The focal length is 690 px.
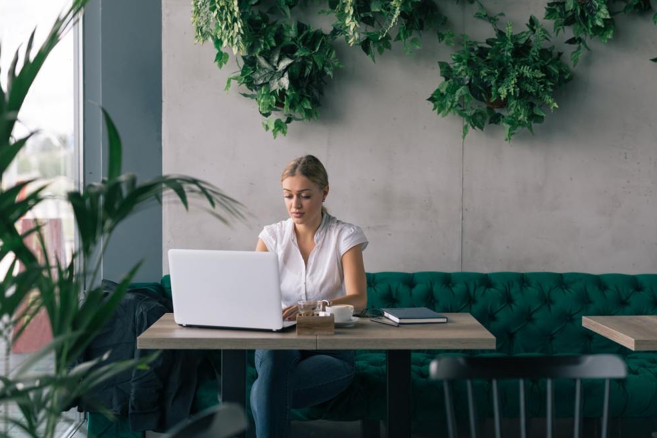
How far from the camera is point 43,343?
267cm

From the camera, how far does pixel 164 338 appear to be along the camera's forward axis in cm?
201

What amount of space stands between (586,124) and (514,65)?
0.54 m

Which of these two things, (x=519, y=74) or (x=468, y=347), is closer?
(x=468, y=347)

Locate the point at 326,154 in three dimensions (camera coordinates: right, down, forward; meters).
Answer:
(-0.01, -0.33, 3.47)

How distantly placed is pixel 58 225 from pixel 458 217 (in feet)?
6.18

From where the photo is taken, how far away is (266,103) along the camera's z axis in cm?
329

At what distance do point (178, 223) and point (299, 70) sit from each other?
0.97m

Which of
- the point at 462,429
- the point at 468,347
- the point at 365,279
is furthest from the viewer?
the point at 462,429

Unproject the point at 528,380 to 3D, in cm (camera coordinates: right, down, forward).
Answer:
(80, 64, 274)

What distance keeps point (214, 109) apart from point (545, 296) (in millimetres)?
1848

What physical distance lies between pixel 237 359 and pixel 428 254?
59.6 inches

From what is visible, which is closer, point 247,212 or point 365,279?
point 365,279

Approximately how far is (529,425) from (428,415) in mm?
868

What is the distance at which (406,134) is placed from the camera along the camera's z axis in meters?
3.48

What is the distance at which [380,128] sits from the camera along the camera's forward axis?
3473 millimetres

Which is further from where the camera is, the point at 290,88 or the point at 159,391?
the point at 290,88

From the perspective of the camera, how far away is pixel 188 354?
2706 millimetres

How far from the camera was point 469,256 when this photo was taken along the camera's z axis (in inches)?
138

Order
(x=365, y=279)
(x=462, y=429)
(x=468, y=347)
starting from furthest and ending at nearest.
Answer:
(x=462, y=429) > (x=365, y=279) > (x=468, y=347)

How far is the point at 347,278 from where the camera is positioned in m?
2.64

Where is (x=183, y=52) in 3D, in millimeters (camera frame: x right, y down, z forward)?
(-723, -831, 3444)

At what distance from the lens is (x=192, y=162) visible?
11.4 ft
